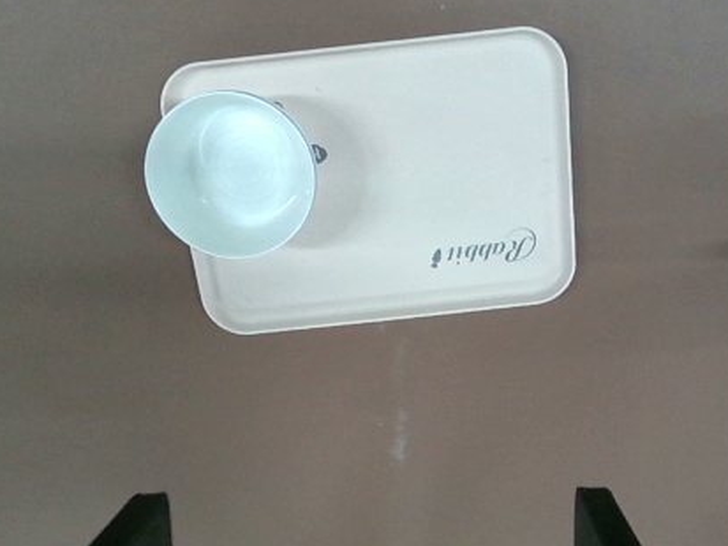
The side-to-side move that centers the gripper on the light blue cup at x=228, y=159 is 13.6 cm left.
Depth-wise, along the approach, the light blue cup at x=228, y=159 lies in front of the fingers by 36.4 cm.
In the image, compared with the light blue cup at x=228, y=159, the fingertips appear lower.
